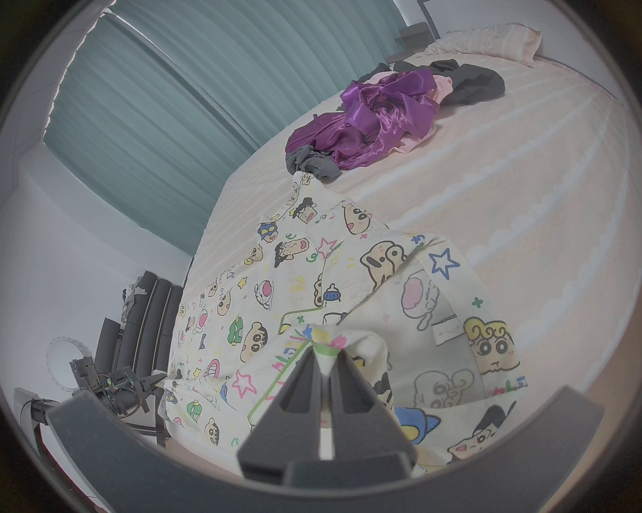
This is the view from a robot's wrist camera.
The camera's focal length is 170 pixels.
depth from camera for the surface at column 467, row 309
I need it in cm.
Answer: 10.2 centimetres.
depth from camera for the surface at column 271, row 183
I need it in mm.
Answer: 476 millimetres.
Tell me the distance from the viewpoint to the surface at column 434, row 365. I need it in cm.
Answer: 9.7 centimetres.
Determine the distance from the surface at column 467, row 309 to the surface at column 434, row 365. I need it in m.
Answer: 0.048 metres.
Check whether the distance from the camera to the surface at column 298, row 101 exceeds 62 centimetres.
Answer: Yes.
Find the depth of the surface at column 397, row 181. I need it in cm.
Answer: 21.1 centimetres.
